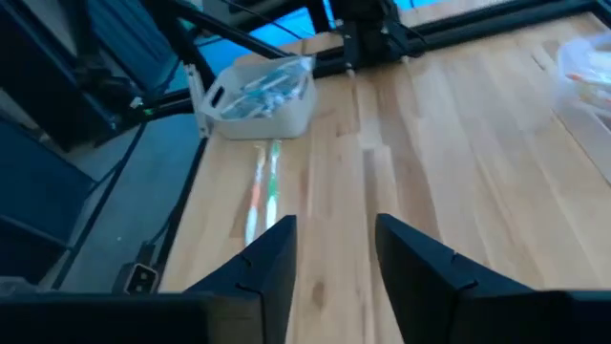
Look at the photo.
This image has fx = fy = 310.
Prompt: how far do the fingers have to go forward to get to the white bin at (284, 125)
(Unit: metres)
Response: Roughly 0.44 metres.

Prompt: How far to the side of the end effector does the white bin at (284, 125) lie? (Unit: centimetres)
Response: Left: 6 centimetres.

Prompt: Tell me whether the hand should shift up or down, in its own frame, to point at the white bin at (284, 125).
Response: Down.

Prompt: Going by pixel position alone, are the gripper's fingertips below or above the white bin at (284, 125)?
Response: Below.

